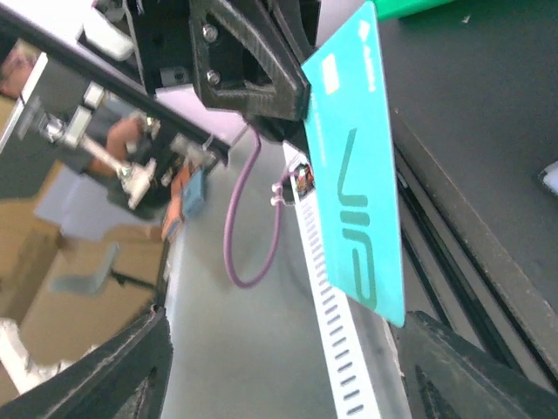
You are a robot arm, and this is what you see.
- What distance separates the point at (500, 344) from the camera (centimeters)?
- 20.8 centimeters
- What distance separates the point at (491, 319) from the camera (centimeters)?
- 21.9 centimeters
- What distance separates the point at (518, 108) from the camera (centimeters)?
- 26.5 centimeters
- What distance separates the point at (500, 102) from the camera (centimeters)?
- 27.9 centimeters
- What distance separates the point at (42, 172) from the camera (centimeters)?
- 83.0 centimeters
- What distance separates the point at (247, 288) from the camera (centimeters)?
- 45.2 centimeters
